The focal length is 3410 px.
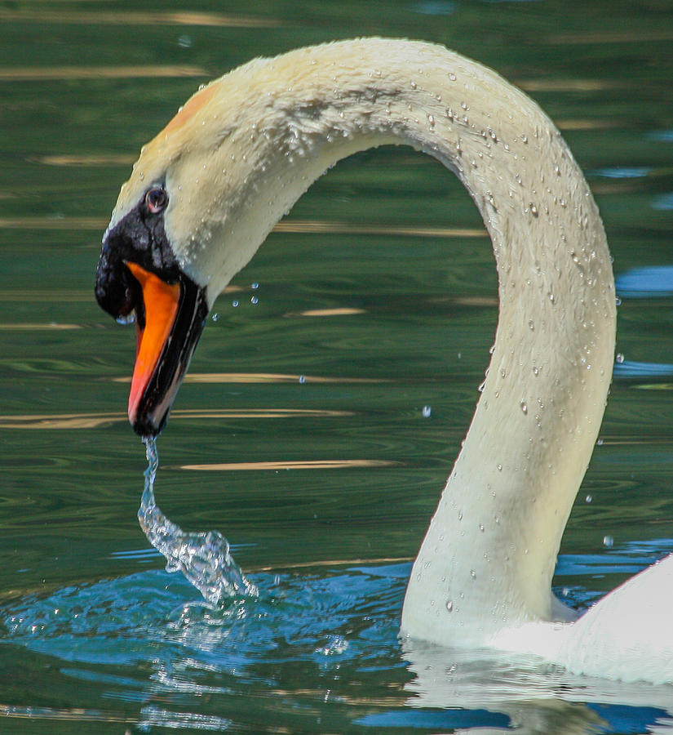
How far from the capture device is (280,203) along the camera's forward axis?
8.34 metres

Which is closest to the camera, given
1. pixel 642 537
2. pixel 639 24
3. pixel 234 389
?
pixel 642 537

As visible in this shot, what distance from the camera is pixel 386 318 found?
14.0 metres

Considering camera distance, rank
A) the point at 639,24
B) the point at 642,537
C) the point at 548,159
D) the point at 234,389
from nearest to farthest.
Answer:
the point at 548,159 < the point at 642,537 < the point at 234,389 < the point at 639,24

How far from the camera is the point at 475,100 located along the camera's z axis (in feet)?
25.7

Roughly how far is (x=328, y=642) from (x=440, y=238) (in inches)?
289

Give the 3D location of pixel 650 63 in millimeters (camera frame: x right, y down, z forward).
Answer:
(2047, -1981, 22219)

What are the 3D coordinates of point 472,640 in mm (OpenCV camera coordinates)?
(326, 652, 8148)

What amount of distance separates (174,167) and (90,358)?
5.12m

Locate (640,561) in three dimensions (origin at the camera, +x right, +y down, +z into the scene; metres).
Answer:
(0.87, 0.56, 9.77)

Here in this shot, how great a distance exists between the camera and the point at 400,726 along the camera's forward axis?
7445 mm

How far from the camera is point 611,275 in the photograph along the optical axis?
799cm

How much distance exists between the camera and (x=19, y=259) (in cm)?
1530

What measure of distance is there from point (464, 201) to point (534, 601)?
8969 millimetres

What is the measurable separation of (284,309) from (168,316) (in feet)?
19.1

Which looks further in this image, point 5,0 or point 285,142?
point 5,0

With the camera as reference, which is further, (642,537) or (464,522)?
(642,537)

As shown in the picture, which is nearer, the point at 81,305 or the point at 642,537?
the point at 642,537

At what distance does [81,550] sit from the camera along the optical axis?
1006cm

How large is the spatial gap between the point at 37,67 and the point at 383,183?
15.2 feet

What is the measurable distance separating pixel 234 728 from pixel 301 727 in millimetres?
147

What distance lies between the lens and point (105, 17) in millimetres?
23953

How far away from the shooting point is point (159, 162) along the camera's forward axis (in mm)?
8055
